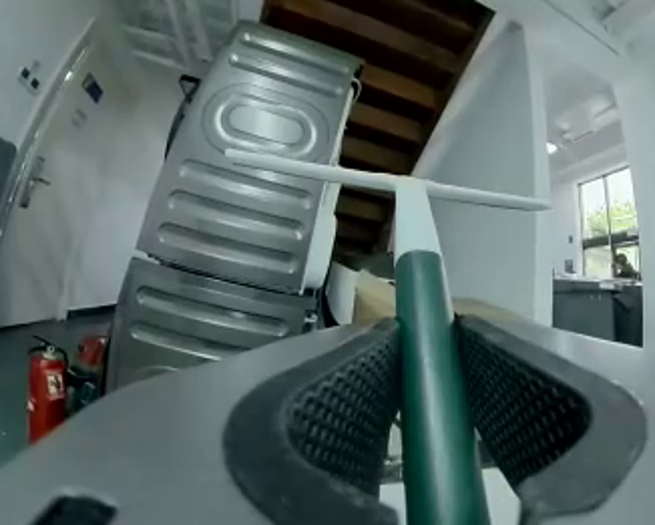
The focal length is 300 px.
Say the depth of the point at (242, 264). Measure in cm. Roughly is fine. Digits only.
88
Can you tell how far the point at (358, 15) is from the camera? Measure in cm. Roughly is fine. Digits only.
133
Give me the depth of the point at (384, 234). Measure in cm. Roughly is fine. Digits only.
258
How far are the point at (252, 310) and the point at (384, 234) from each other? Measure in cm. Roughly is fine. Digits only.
187
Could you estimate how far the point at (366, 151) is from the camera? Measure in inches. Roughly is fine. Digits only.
80
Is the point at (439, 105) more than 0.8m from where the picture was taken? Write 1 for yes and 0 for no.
1
